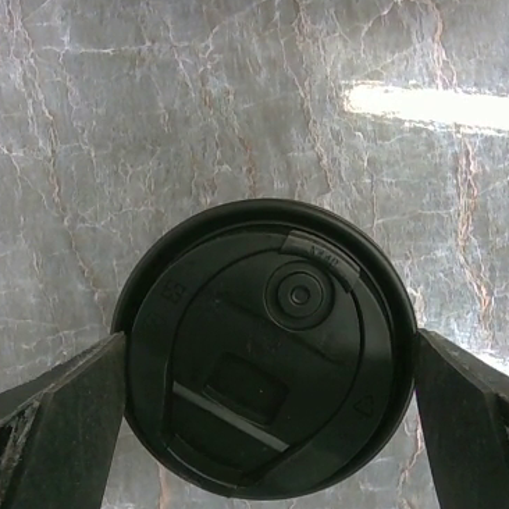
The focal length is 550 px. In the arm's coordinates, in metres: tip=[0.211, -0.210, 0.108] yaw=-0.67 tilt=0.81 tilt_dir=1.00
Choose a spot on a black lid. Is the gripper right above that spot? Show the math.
Black lid: pixel (266, 317)
Where the gripper would land: (270, 346)
Error right in the picture ≈ 0.000 m
Error up in the picture ≈ 0.009 m
Picture right, in the arm's axes = (cos(yaw), sin(yaw)) = (cos(-0.67), sin(-0.67)) = (0.784, -0.621)
Picture up, in the arm's axes = (-sin(yaw), cos(yaw)) = (0.621, 0.784)
Move = error right · picture right + error up · picture up = 0.000 · (0.784, -0.621) + 0.009 · (0.621, 0.784) = (0.006, 0.007) m
New position = tip + move = (0.211, -0.210) + (0.006, 0.007) = (0.217, -0.203) m
Length of the move = √(0.006² + 0.007²) = 0.009 m
Lined up (within 0.02 m)? 0.009 < 0.02, so yes
